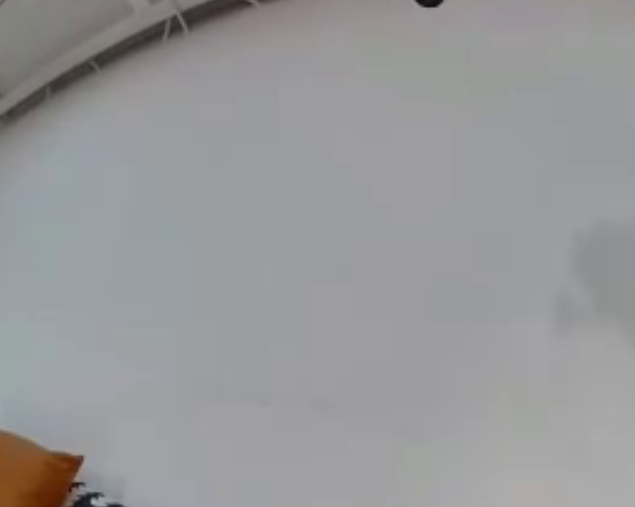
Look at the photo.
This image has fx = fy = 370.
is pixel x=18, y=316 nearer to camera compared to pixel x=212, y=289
no

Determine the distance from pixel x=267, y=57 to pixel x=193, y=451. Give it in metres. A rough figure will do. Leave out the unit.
1.38

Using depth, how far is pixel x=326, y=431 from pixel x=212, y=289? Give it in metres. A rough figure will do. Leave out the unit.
0.43

